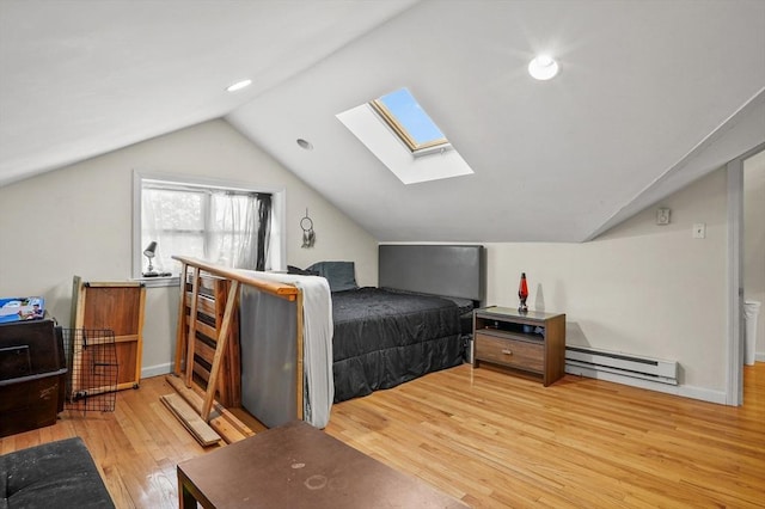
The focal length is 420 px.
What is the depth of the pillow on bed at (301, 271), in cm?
475.8
